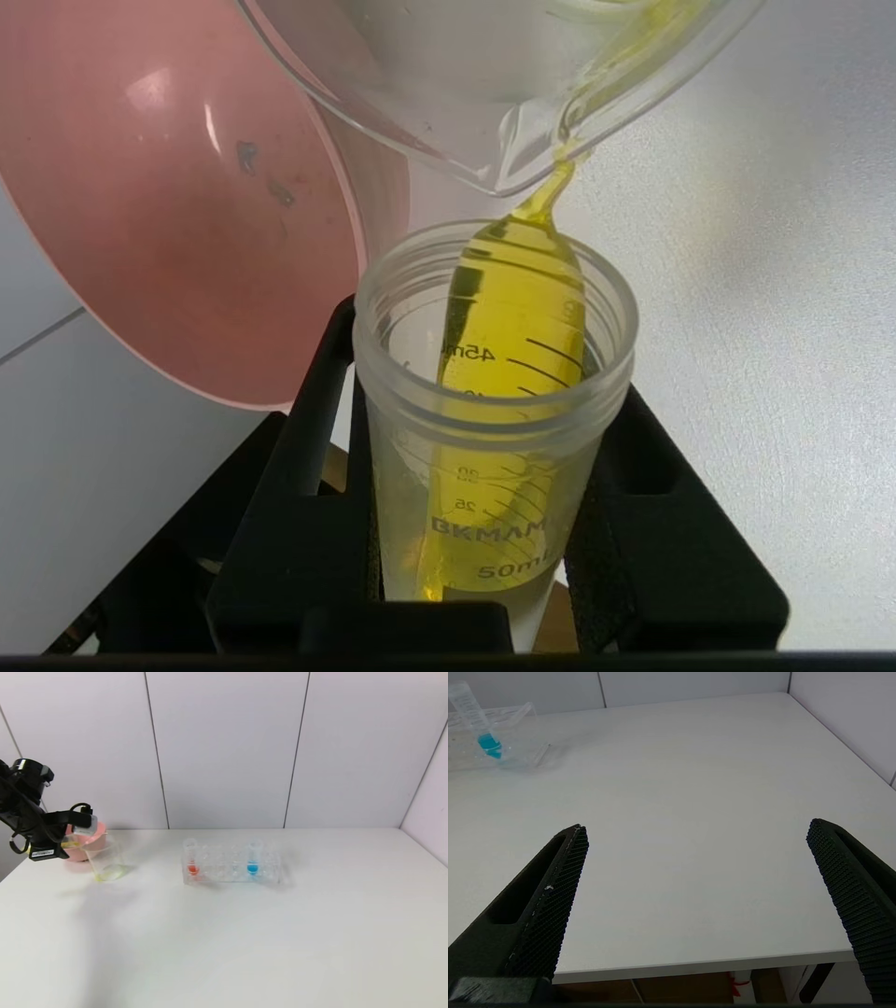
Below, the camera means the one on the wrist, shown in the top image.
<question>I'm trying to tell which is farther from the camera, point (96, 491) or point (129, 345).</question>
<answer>point (96, 491)</answer>
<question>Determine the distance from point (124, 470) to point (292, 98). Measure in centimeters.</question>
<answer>40.9</answer>
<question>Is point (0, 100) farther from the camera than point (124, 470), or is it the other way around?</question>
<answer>point (124, 470)</answer>
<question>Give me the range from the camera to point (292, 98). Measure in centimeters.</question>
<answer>20.9</answer>
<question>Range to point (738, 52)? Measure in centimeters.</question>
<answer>16.0</answer>
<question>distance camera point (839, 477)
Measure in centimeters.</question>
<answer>21.9</answer>
